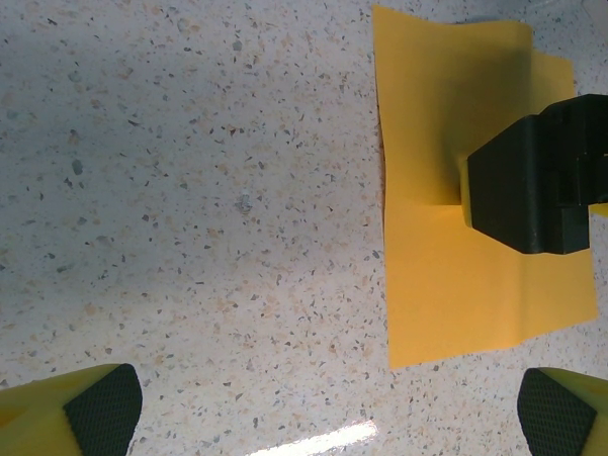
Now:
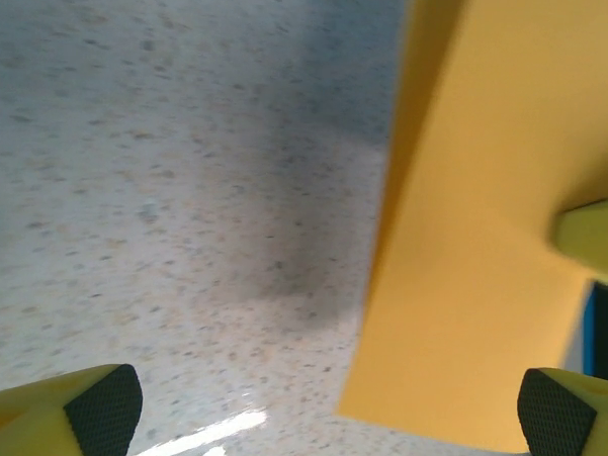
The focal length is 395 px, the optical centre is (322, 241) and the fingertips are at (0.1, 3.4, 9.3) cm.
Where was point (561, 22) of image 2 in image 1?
out of view
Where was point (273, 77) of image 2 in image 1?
[358, 63]
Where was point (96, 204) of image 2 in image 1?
[197, 197]
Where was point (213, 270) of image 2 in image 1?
[309, 259]
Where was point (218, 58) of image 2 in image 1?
[302, 50]
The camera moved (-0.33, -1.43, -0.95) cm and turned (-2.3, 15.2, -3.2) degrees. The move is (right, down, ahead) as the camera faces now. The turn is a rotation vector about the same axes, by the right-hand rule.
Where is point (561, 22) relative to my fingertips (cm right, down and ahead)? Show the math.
Same point in image 1: out of view, so can't triangulate
Depth by eye ≈ 13.7 cm
Right of the camera ≈ 8.4 cm
Down from the camera ≈ -7.7 cm
Offset = (right, down, depth) - fingertips = (8.4, -7.7, 13.7) - (0.1, 3.4, 9.3) = (8.3, -11.1, 4.4) cm
Between the fingers? no
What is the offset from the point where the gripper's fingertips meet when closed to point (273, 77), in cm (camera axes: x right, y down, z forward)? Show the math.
Same point in image 1: (358, 63)
Lens distortion: small
Corrected for the turn = (358, 63) rotated by (2.3, -15.2, 3.2) degrees = (263, 41)
Disparity in y = 41 - 77 = -36 px
Pixels from centre = 41 - 241 = -200 px
Depth = (focal length · move down - pixels from centre · move ahead) / disparity = (395 · (-1.43) - (-200) · (-0.95)) / (-36) = (-564.85 - 190) / (-36) = -754.85 / (-36) = 21.0 cm
Right of the camera = (x - centre x) · depth / focal length = (273 - 322) · 21.0 / 395 = -2.6 cm
Down from the camera = (y - centre y) · depth / focal length = (77 - 241) · 21.0 / 395 = -8.7 cm
Offset = (right, down, depth) - fingertips = (-2.6, -8.7, 21.0) - (0.1, 3.4, 9.3) = (-2.7, -12.1, 11.7) cm
Between the fingers? no
